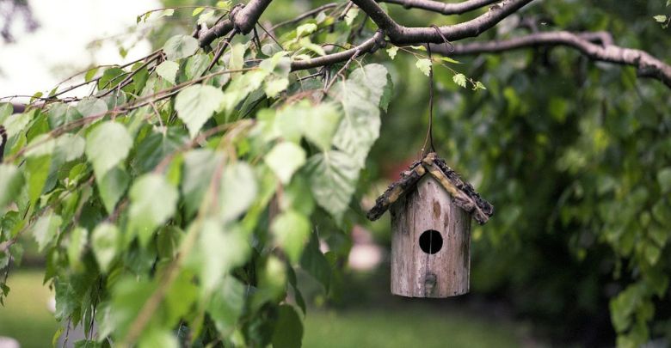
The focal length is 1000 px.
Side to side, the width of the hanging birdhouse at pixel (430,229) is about 14 cm.
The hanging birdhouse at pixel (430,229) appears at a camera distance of 125 cm.
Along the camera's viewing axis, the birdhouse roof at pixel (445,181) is 122 cm out.
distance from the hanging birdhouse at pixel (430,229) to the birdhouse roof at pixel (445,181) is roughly 7 cm
